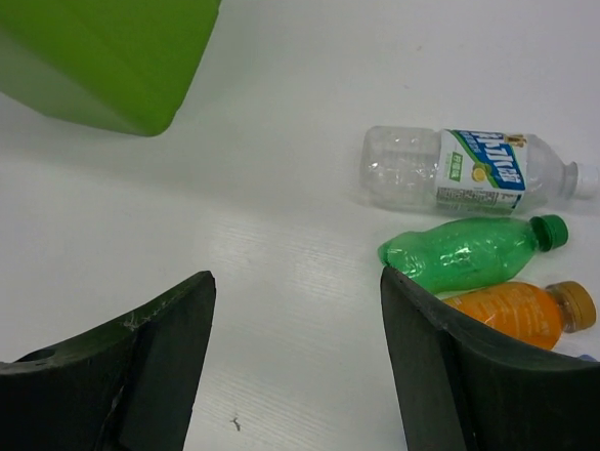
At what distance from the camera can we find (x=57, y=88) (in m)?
0.408

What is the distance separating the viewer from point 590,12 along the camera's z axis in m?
0.410

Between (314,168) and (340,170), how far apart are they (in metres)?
0.028

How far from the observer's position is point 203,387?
404 millimetres

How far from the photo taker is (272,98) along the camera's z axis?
476 millimetres

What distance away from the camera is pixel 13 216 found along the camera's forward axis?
52.4 centimetres

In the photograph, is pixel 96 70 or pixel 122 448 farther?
pixel 96 70

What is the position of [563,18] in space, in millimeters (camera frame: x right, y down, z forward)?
(279, -218, 415)

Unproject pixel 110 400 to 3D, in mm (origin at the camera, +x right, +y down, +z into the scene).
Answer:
(-34, 31, 73)

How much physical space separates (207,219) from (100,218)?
140mm

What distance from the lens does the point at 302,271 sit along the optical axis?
0.411 m

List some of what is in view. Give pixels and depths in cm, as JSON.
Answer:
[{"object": "orange cap", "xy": [577, 305], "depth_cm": 30.7}, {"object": "green cap", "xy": [551, 232], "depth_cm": 33.6}, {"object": "white cap", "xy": [586, 180], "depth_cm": 32.4}]

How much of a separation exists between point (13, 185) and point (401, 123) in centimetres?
50.2

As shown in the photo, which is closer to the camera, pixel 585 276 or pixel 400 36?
pixel 585 276

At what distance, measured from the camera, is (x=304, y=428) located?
0.370m

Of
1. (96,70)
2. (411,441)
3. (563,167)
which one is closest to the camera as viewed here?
(411,441)

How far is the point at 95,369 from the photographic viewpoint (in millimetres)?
69

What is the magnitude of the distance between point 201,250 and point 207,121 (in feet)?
0.523
